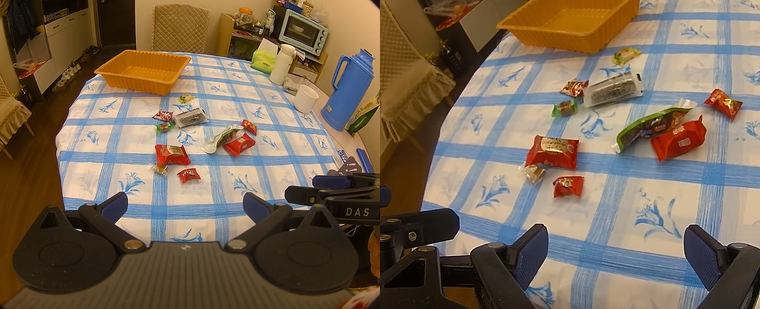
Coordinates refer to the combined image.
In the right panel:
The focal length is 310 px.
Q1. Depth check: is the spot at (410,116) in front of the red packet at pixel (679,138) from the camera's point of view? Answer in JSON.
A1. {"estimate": false}

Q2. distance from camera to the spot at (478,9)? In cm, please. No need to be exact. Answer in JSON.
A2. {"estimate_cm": 223}

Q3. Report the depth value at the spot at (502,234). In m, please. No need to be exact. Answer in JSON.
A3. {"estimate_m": 0.37}

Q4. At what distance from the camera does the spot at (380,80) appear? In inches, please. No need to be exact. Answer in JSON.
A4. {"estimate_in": 72}

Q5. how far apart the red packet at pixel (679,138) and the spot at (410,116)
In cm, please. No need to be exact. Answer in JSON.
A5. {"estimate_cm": 182}

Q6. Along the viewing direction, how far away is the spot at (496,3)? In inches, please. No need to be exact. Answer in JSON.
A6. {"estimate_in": 93}

